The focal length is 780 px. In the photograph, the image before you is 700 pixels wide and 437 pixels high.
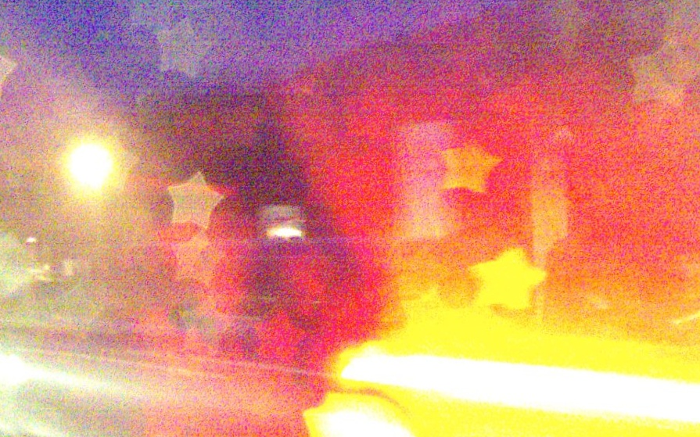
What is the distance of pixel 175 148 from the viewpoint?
161 ft

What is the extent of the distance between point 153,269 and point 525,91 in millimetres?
42498

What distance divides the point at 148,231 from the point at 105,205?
3158 mm

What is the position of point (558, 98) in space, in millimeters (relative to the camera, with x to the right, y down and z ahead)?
(18861, -10707, 75834)

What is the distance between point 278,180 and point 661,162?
160 feet

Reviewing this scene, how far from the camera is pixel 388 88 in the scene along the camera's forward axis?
4436 centimetres

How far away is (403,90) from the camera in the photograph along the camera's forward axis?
45045 mm

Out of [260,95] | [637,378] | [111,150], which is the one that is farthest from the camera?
[260,95]

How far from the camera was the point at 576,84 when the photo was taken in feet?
258

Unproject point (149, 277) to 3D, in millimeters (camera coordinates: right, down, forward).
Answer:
(-13798, 3913, 52281)

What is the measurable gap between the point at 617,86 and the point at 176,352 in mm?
79216

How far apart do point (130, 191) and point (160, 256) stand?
40.6ft

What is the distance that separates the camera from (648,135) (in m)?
78.7

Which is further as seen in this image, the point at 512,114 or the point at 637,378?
the point at 512,114

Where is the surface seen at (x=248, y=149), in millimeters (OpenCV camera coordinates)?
(-6179, -4004, 46597)

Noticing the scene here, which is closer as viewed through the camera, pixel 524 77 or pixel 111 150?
pixel 111 150

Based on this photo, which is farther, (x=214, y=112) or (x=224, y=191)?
(x=224, y=191)

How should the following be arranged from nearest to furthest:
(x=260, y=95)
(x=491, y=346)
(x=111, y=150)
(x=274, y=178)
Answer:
(x=491, y=346) → (x=274, y=178) → (x=111, y=150) → (x=260, y=95)

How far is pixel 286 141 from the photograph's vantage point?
141 ft

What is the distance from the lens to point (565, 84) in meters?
78.4

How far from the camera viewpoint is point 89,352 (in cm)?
1127

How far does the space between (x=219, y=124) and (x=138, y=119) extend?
697 centimetres

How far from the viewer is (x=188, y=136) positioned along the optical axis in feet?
182
